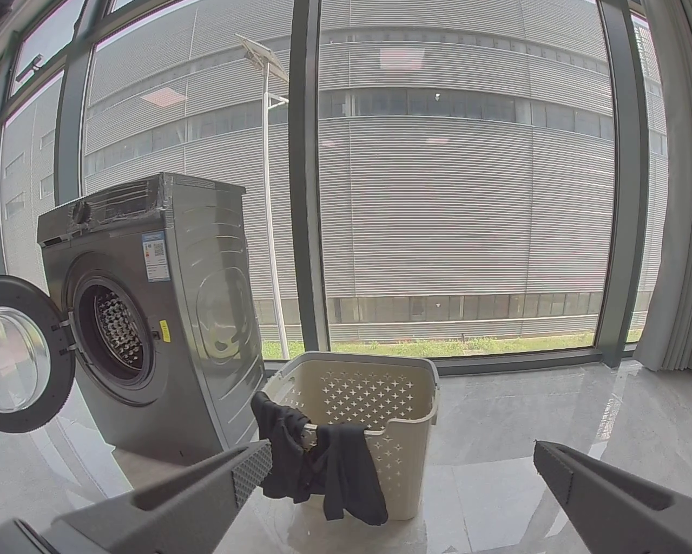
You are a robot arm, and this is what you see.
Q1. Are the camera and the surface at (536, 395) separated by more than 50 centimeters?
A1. yes

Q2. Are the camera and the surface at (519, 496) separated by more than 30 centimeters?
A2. yes

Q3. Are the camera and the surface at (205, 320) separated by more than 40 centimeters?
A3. yes

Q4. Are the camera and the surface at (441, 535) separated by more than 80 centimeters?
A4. no

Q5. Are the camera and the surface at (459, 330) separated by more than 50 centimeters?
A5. yes

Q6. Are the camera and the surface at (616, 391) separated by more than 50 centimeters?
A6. yes

